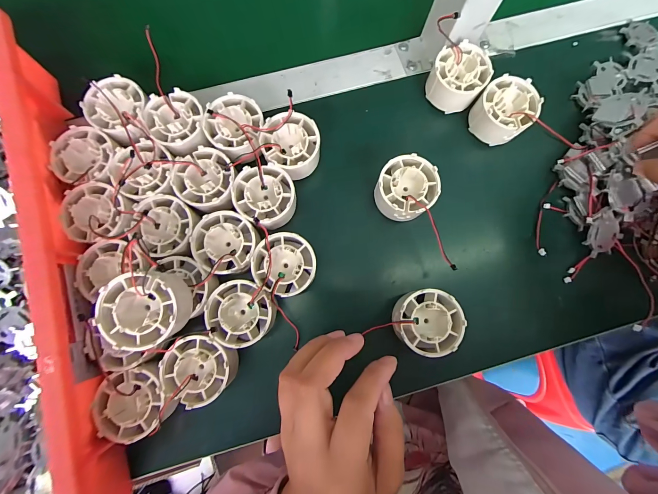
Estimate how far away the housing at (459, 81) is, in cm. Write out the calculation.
Opposite edges: (479, 47), (433, 106)
Physical size ≈ 7.3 cm
Apparent size = √((479 - 433)² + (106 - 47)²) = 75 px
Focal length ≈ 300 px
Distance from the camera = focal length × physical size / apparent size = 300 × 7.3 / 75 = 29.2 cm
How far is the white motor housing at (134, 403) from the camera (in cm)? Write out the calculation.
Opposite edges: (129, 369), (129, 444)
Physical size ≈ 6.1 cm
Apparent size = 444 - 369 = 75 px
Distance from the camera = focal length × physical size / apparent size = 300 × 6.1 / 75 = 24.4 cm
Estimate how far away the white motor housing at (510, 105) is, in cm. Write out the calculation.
Opposite edges: (531, 79), (480, 141)
Physical size ≈ 7.6 cm
Apparent size = √((531 - 480)² + (141 - 79)²) = 80 px
Distance from the camera = focal length × physical size / apparent size = 300 × 7.6 / 80 = 28.5 cm
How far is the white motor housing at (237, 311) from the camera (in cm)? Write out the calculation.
Opposite edges: (204, 314), (276, 314)
Physical size ≈ 6.2 cm
Apparent size = 276 - 204 = 72 px
Distance from the camera = focal length × physical size / apparent size = 300 × 6.2 / 72 = 25.8 cm
